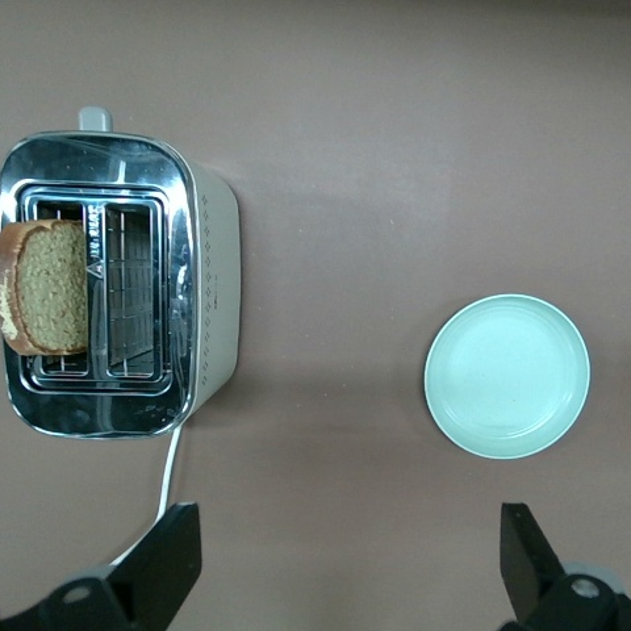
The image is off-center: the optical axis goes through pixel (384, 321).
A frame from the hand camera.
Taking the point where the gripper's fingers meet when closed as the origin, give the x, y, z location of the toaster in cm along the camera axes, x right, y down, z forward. -16.7, -14.4, 23.5
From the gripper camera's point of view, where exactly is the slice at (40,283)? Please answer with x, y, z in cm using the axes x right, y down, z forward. -25.7, -2.9, 37.7
